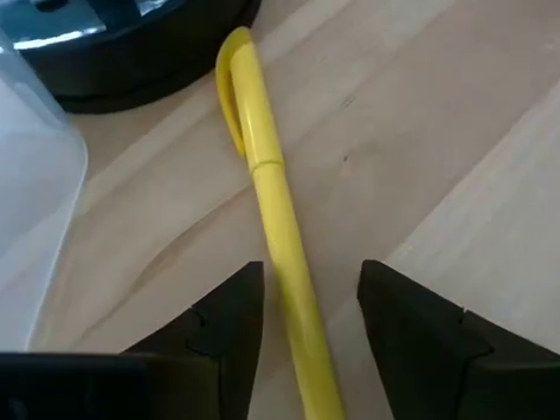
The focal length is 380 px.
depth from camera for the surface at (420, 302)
Measured from the camera, the surface at (420, 302) is 7.8 cm away.
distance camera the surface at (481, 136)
The distance from the camera to the surface at (481, 136) is 11.6 cm.
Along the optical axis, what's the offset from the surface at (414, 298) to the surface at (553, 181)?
The distance from the camera to the surface at (553, 181) exceeds that to the surface at (414, 298) by 2.8 cm.
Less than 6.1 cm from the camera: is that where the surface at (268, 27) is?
no
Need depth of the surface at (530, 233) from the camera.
Seen from the camera, the surface at (530, 233) lies at a depth of 10.3 cm.
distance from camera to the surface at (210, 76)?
The estimated depth of the surface at (210, 76) from the camera is 14.3 cm.
